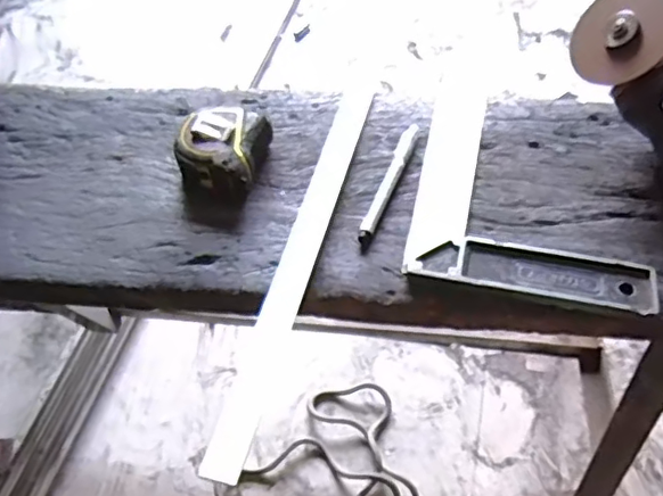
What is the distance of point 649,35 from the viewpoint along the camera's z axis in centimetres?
52.4

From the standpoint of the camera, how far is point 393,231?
1.788 ft

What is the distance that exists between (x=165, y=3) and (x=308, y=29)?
34.1 cm

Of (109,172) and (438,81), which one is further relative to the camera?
(438,81)

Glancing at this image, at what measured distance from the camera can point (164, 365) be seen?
912 millimetres

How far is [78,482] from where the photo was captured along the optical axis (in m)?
0.823

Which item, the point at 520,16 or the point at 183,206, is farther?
the point at 520,16

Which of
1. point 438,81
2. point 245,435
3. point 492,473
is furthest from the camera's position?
point 438,81

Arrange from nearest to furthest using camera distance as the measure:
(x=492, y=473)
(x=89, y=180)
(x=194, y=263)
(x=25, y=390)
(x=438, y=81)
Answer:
(x=194, y=263) → (x=89, y=180) → (x=492, y=473) → (x=25, y=390) → (x=438, y=81)

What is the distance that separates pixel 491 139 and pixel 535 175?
0.056 meters

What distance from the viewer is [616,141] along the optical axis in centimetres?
59.5

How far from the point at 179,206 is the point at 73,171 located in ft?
0.382

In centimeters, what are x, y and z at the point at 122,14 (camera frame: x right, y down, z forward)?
(-45.6, -51.1, 142.9)

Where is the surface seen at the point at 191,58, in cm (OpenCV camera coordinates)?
(-28.3, -38.5, 132.9)

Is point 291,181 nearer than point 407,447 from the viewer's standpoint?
Yes

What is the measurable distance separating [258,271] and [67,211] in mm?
188

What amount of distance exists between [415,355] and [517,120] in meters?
0.408

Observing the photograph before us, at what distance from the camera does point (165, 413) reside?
0.875 m

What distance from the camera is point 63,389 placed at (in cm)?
89.0

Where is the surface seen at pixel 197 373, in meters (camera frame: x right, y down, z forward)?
(-0.185, 0.174, 0.907)

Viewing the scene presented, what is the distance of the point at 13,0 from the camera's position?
1.449m

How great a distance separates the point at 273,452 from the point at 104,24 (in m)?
1.028

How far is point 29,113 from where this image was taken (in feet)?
2.147
